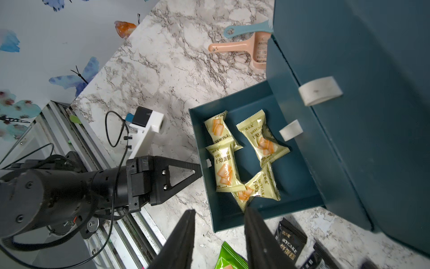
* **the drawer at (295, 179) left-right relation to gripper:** right
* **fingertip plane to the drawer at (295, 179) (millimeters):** 133
